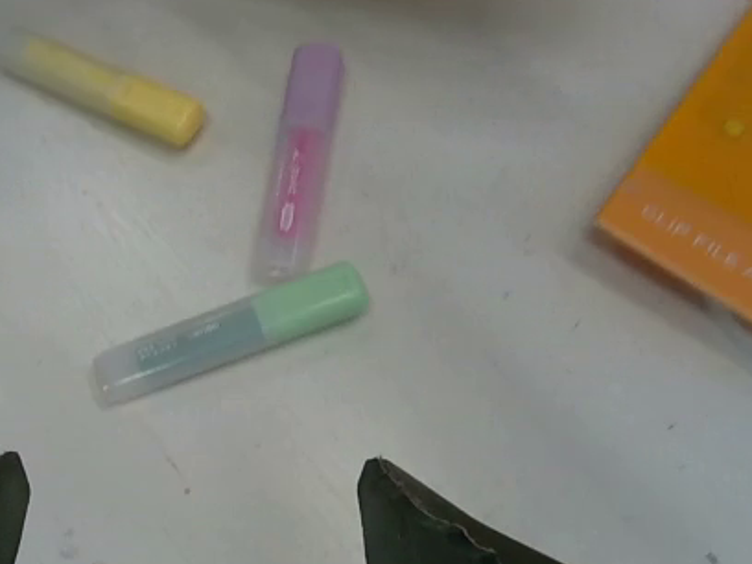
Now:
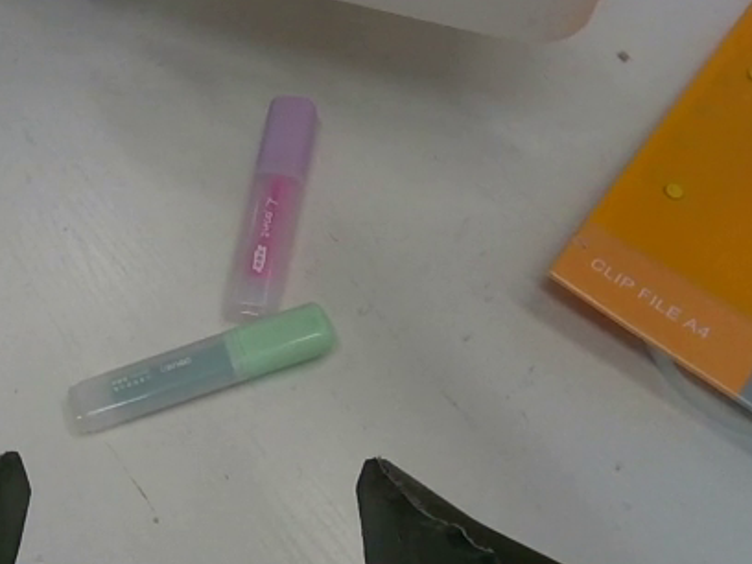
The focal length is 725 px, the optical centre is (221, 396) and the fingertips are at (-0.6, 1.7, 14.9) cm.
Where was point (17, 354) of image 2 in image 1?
[40, 325]
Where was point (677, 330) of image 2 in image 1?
[736, 279]
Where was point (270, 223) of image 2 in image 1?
[296, 180]
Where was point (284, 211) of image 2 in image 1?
[312, 166]
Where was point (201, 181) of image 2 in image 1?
[224, 137]
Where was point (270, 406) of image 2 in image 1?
[302, 371]
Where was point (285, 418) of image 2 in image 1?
[318, 383]
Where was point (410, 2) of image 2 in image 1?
out of view
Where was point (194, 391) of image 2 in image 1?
[223, 358]
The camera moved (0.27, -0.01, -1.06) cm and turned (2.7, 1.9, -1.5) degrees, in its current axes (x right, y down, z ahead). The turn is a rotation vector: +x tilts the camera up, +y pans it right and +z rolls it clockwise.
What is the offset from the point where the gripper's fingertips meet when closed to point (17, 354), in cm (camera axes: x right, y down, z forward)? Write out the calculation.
Same point in image 1: (40, 325)
Lens distortion: small
With the camera's turn undone = (40, 325) rotated by (-2.7, -1.9, 1.5) degrees = (16, 354)
Parallax in x = 16 - 17 = -1 px, too small to triangulate
Depth: about 33.8 cm
Right of the camera = (x - centre x) * depth / focal length = (17 - 221) * 33.8 / 725 = -9.5 cm
Down from the camera = (y - centre y) * depth / focal length = (354 - 396) * 33.8 / 725 = -2.0 cm
Offset = (right, down, depth) - fingertips = (-9.5, -2.0, 33.8) - (-0.6, 1.7, 14.9) = (-8.9, -3.7, 18.9) cm
If I closed now, would that point be between the fingertips? no
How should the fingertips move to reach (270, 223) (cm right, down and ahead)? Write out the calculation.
Same point in image 1: (296, 180)
Lens distortion: small
With the camera's turn undone = (296, 180) rotated by (-2.7, -1.9, 1.5) degrees = (276, 219)
Parallax in x = 276 - 270 = 6 px, too small to triangulate
Depth: about 33.2 cm
Right of the camera = (x - centre x) * depth / focal length = (270 - 221) * 33.2 / 725 = 2.2 cm
Down from the camera = (y - centre y) * depth / focal length = (223 - 396) * 33.2 / 725 = -7.9 cm
Offset = (right, down, depth) - fingertips = (2.2, -7.9, 33.2) - (-0.6, 1.7, 14.9) = (2.8, -9.6, 18.3) cm
If I closed now, would that point be between the fingertips? no
